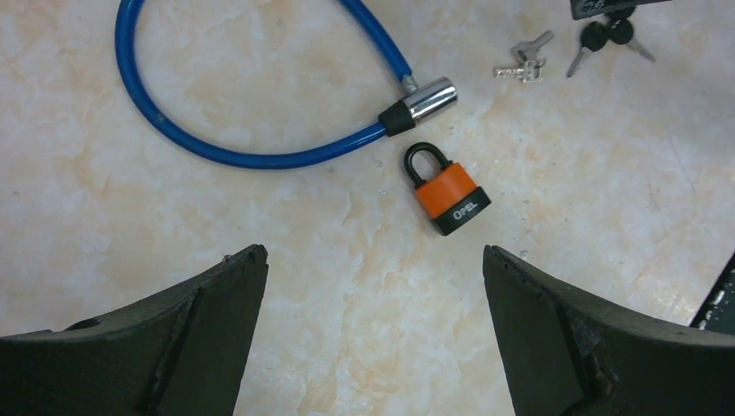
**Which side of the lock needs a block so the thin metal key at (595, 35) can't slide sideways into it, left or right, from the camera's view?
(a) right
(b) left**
(a) right

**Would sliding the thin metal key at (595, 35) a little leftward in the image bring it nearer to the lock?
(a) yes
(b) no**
(a) yes

